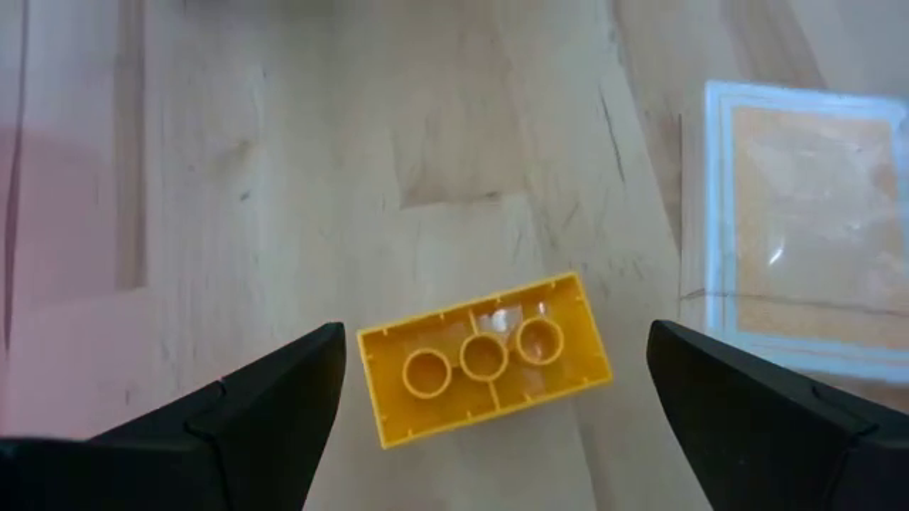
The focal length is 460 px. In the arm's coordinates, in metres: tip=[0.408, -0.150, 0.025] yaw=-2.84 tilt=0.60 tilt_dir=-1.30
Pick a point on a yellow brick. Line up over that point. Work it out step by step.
Yellow brick: at (483, 356)
Going straight down, the gripper lands at: (495, 344)
Offset right in the image ~ -0.003 m
Offset up in the image ~ -0.003 m
Image right, in the arm's axes = (cos(yaw), sin(yaw)) = (cos(-2.84), sin(-2.84)) = (-0.955, -0.297)
Image up, in the arm's axes = (-sin(yaw), cos(yaw)) = (0.297, -0.955)
Move = offset right * image right + offset up * image up = -0.003 * (-0.955, -0.297) + (-0.003) * (0.297, -0.955) = (0.002, 0.004) m
Goal = tip + move = (0.408, -0.150) + (0.002, 0.004) = (0.410, -0.146) m
Distance to move = sqrt(0.002**2 + 0.004**2) = 0.004 m
Lined up before the move (within 0.02 m)? 0.004 < 0.02, so yes
